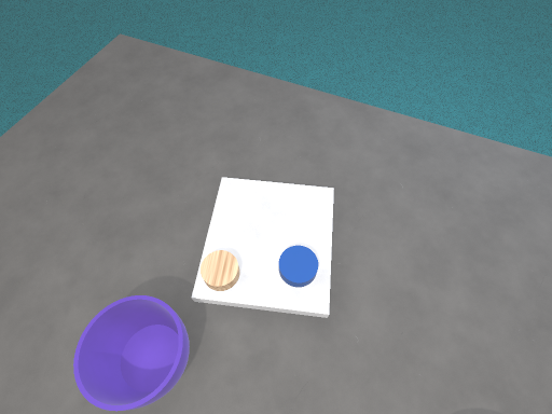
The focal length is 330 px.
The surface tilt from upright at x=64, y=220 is 90°.
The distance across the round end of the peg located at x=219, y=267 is 4.7 centimeters.
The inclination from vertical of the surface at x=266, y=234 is 90°.
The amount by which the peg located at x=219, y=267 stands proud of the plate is 2.0 centimeters.
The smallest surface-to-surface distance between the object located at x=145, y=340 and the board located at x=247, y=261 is 3.0 centimeters.
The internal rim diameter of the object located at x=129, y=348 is 9.8 centimeters.
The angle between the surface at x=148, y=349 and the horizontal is 0°.
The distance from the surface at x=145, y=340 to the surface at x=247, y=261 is 15.4 centimeters.
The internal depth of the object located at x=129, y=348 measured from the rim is 6.9 centimeters.
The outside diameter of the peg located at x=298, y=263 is 5.0 centimeters.
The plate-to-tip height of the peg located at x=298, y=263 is 1.8 centimeters.
